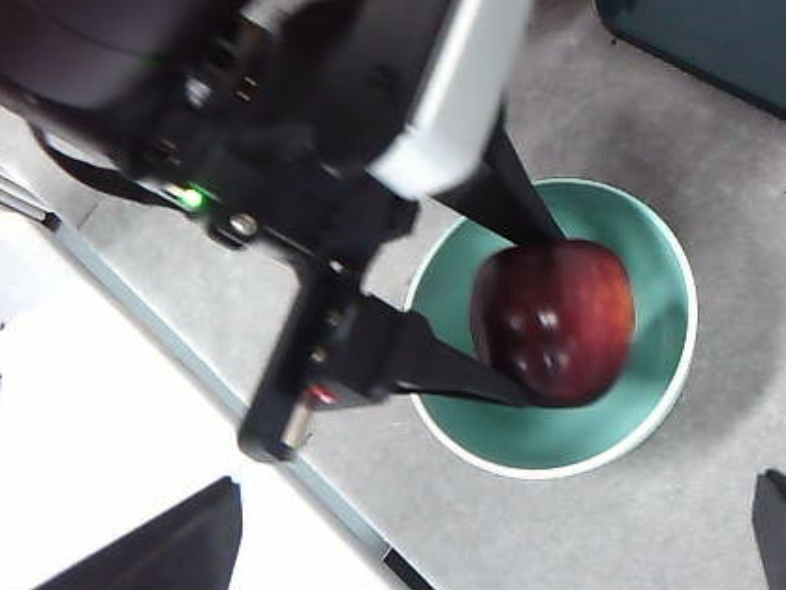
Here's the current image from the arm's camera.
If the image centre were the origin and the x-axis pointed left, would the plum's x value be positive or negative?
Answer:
Negative.
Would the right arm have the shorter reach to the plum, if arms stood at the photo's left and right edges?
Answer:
Yes.
